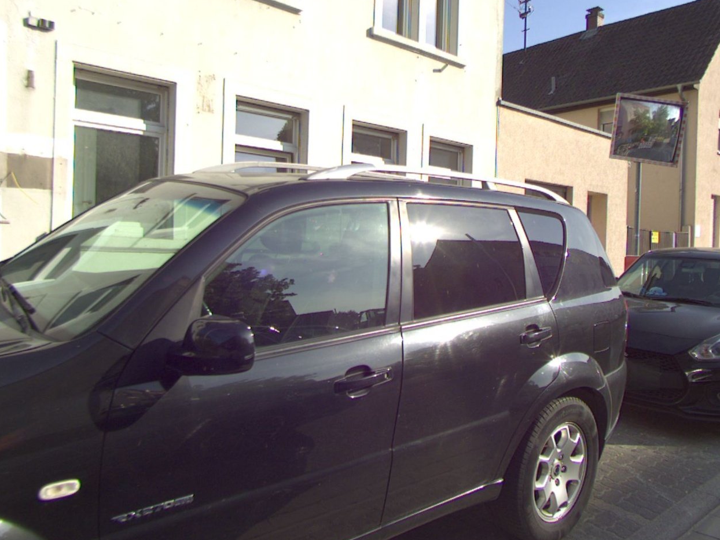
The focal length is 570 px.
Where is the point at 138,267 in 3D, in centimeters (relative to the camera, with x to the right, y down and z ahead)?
(-72, -1, 183)

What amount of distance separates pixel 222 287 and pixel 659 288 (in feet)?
14.7

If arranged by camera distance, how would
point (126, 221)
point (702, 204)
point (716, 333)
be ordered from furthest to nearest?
point (702, 204), point (716, 333), point (126, 221)

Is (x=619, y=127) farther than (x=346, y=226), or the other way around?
(x=619, y=127)

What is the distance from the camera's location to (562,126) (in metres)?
12.5

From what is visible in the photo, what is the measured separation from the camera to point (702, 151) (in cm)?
1765

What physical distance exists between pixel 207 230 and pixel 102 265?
38 cm

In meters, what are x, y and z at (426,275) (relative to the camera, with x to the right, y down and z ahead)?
(0.28, 0.02, 2.46)

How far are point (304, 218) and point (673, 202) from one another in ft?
62.8

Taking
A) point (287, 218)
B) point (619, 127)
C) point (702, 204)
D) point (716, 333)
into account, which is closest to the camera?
point (287, 218)

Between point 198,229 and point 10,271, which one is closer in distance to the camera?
point 198,229

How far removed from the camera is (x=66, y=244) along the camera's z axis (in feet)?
8.44

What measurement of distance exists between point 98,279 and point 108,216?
620 millimetres

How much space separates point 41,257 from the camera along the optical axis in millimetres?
2219

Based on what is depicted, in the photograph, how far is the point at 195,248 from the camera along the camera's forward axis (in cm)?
176

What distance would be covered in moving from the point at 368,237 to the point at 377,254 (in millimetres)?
79

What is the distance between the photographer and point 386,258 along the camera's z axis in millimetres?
2253

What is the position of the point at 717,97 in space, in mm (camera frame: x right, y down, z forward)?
(11318, -5272, 18371)

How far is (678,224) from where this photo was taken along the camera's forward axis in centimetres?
1815

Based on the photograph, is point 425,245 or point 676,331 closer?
point 425,245

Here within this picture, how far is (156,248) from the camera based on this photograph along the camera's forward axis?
1.84 meters

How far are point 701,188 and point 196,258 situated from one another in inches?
767

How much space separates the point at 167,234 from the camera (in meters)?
1.90
